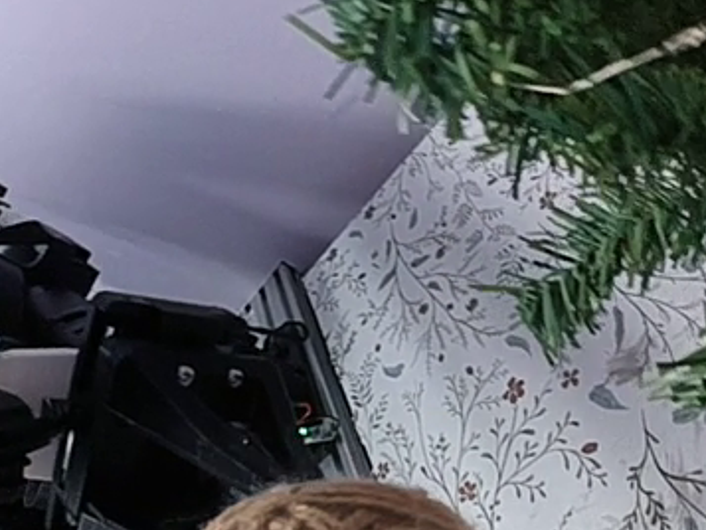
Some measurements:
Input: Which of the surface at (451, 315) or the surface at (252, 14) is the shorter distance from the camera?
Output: the surface at (451, 315)
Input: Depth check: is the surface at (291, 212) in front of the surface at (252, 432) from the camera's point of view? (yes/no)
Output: no
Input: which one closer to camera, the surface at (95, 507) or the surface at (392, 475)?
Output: the surface at (95, 507)
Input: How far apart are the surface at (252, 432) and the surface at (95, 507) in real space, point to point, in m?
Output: roughly 0.06 meters
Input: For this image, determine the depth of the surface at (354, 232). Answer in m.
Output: roughly 0.74 meters
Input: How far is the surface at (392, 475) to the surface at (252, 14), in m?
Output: roughly 0.48 meters
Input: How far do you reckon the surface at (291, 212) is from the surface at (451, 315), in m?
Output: roughly 0.32 meters
